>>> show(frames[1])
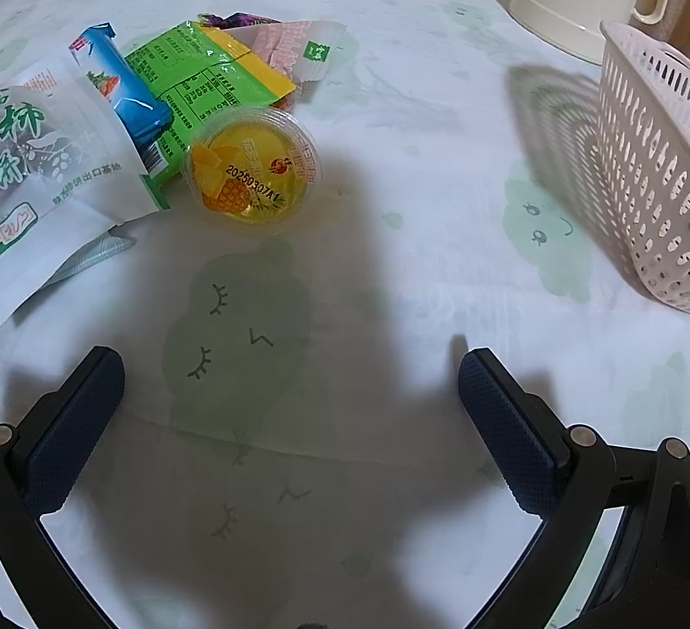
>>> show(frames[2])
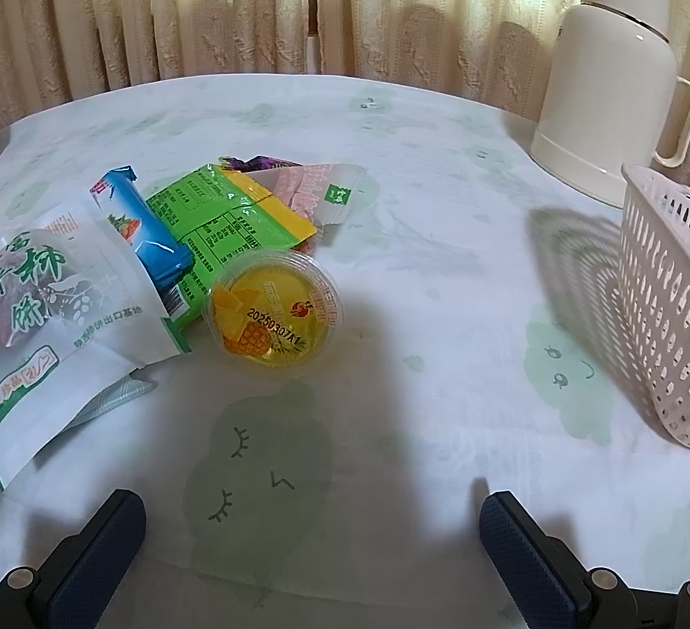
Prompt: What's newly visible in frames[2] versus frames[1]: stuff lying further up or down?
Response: up

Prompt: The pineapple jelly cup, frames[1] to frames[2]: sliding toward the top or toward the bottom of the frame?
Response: toward the bottom

